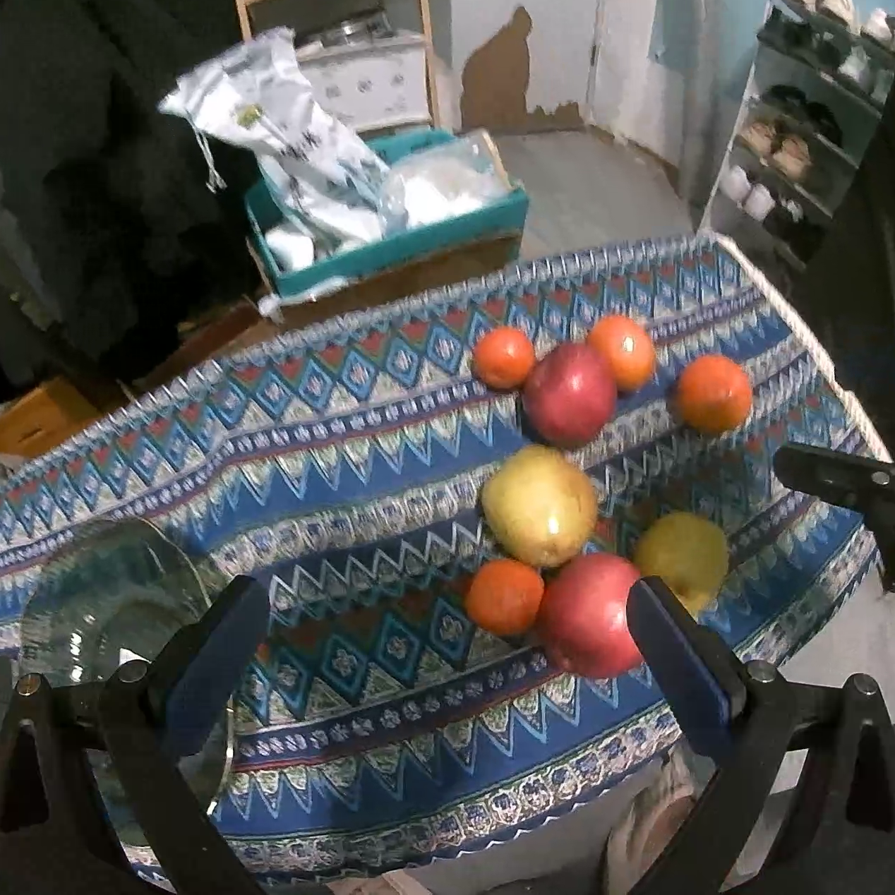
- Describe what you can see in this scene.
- A table covered with a patterned cloth holds a group of red, orange and yellow-green fruits, with a clear glass dish off to the left. Behind it are a bin filled with bags, a white set of drawers and a rack of shoes. Dark gripper fingers reach in from the bottom of the view.
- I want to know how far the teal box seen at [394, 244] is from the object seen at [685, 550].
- approx 432 mm
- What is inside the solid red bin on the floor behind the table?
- The bin is teal, not red; it holds white bags.
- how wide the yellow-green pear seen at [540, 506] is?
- Close to 69 mm.
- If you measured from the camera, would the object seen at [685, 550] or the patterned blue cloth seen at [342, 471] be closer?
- The object seen at [685, 550] is nearer the lens.
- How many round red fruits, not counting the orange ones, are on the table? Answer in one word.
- Two
